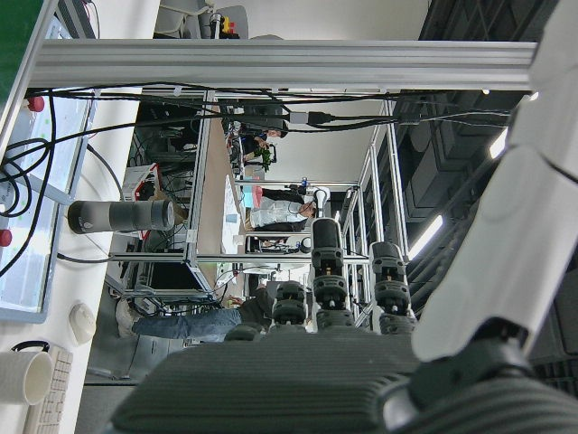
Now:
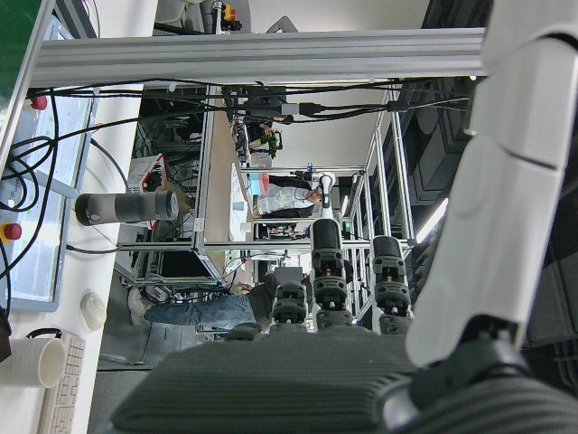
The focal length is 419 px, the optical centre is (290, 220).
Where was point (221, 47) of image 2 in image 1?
[230, 52]
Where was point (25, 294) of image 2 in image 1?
[12, 304]
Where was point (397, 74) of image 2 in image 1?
[410, 85]
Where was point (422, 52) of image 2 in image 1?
[436, 64]
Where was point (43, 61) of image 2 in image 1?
[44, 60]
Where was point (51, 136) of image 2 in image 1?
[48, 139]
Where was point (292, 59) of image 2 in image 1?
[303, 66]
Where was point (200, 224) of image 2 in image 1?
[193, 236]
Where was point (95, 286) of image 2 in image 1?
[85, 297]
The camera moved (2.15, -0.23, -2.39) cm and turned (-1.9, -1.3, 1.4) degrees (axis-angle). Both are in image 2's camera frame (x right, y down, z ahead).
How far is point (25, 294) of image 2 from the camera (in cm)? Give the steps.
In image 1: (12, 304)
Lens distortion: small
Corrected for the turn = (12, 304) rotated by (1.9, 1.3, -1.4) degrees = (29, 295)
Disparity in x = 29 − 25 = 4 px, too small to triangulate
Depth ≈ 76.9 cm
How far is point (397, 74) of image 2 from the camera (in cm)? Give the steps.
In image 1: (410, 85)
Lens distortion: small
Corrected for the turn = (410, 85) rotated by (1.9, 1.3, -1.4) degrees = (418, 65)
Disparity in x = 418 − 397 = 21 px
Pixels from centre = 418 − 290 = 128 px
Depth = (focal length × move right − pixels from centre × move ahead) ÷ disparity = (419 × 2.15 − 128 × (-2.39)) ÷ 21 = (900.85 − (-305.92)) ÷ 21 = 1206.77 ÷ 21 = 57.5 cm
